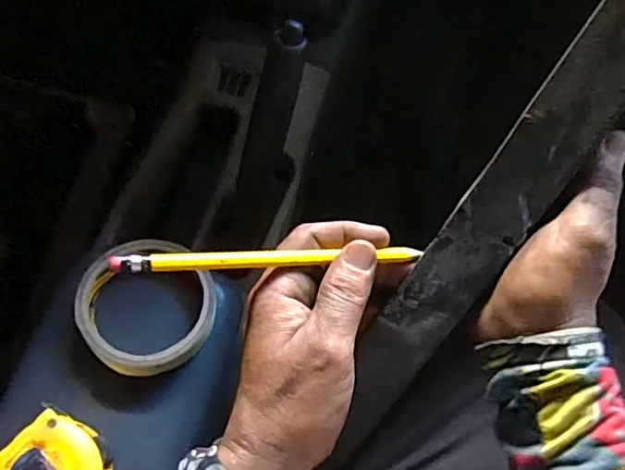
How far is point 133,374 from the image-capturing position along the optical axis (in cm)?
36.7

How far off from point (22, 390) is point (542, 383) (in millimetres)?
313

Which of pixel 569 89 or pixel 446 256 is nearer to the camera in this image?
pixel 569 89

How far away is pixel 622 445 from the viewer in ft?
0.854

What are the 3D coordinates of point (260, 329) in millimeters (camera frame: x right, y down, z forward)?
(-26, 47, 283)

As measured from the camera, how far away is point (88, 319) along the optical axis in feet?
1.221

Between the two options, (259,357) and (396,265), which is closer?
(259,357)

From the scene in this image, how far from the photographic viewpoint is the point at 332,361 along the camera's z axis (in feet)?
0.881

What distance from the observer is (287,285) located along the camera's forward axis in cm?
29.2

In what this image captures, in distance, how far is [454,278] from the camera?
31.1 centimetres

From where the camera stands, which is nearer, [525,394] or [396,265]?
[525,394]

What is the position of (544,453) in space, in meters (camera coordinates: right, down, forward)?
(0.109, 0.103, 0.268)

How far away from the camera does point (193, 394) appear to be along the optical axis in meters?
0.381

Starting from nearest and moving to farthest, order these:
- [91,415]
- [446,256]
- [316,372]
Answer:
1. [316,372]
2. [446,256]
3. [91,415]

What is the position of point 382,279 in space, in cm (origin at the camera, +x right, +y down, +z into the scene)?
(4.0, 2.6, 32.9)

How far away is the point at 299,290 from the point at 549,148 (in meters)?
0.145

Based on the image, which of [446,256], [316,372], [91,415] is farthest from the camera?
[91,415]

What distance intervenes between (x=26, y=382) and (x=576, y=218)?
0.343m

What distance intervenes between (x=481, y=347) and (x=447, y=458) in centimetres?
14.5

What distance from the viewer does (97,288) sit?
0.390 meters

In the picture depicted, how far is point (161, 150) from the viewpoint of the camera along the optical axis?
506 mm

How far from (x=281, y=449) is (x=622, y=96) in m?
0.232

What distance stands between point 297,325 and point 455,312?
91 millimetres
